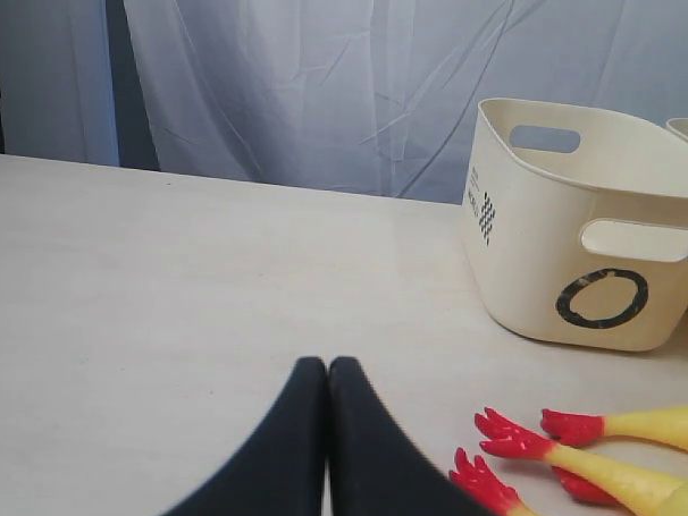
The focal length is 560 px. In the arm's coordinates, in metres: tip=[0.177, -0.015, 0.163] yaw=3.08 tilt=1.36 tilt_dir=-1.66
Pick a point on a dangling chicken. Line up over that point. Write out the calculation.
Dangling chicken: at (656, 496)
Where the gripper would land: below the image
Gap right in the image ≈ 0.191 m
Gap up in the image ≈ 0.093 m
Image right, in the arm's axes = (cos(yaw), sin(yaw)) = (cos(3.08), sin(3.08)) = (-0.998, 0.062)
Image up, in the arm's axes = (-sin(yaw), cos(yaw)) = (-0.062, -0.998)
Move = gap right × image right + gap up × image up = 0.191 × (-0.998, 0.062) + 0.093 × (-0.062, -0.998) = (-0.196, -0.081) m
New position = tip + move = (0.177, -0.015) + (-0.196, -0.081) = (-0.019, -0.096) m
Length of the move = √((-0.196)² + (-0.081)²) = 0.212 m
Lined up to begin with (within 0.02 m)? 0.212 ≥ 0.02, so no
